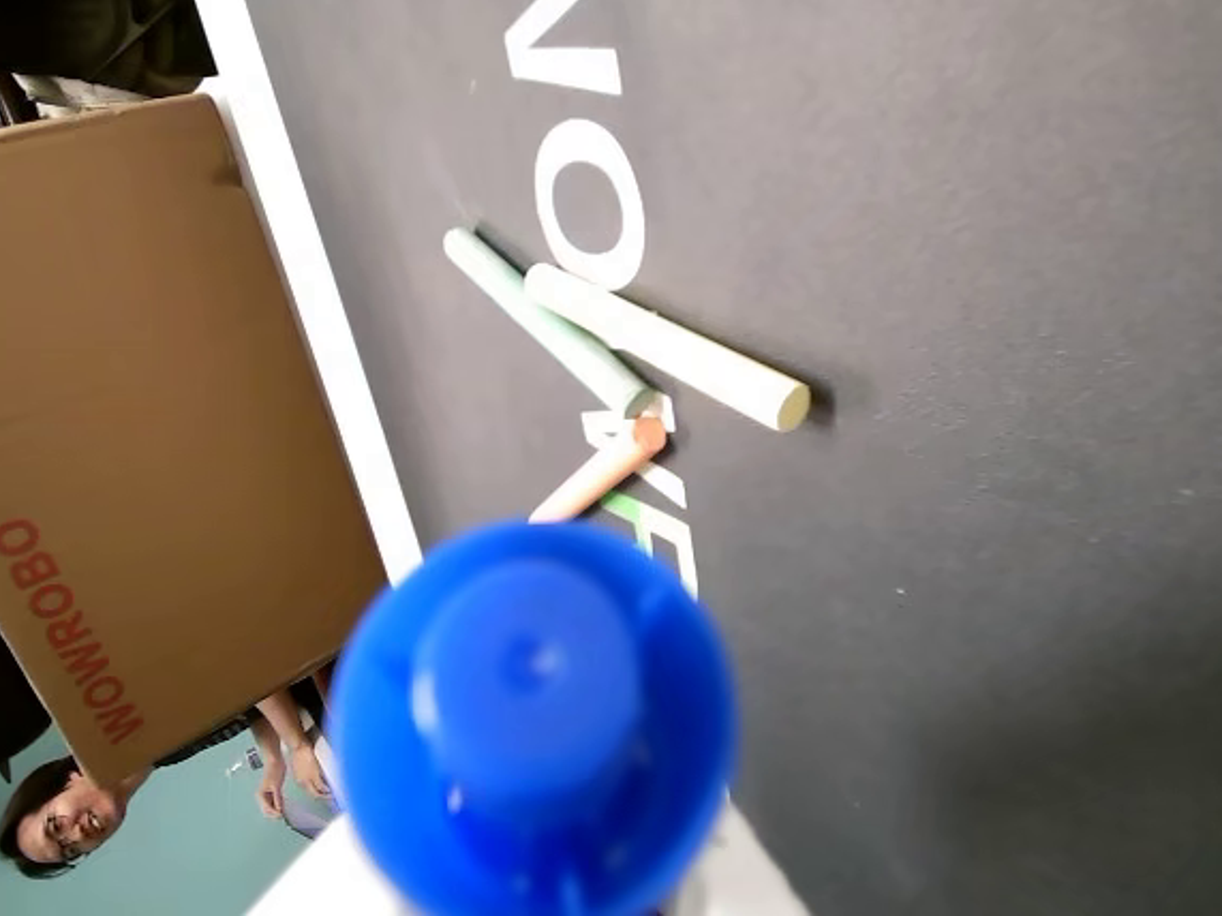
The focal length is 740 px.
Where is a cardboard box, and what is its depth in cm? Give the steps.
Pixel: (95, 424)
Edge pixels: (6, 129), (220, 726)
Span in the image = √((220 − 6)² + (726 − 129)²) = 634 px
True span ≈ 39.6 cm
Depth = focal length × true span ÷ span in the image = 740 × 39.6 ÷ 634 = 46.2 cm
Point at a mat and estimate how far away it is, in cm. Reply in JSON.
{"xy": [1017, 212], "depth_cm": 9.8}
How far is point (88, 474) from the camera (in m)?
0.444
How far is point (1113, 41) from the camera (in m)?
0.083
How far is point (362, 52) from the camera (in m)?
0.228
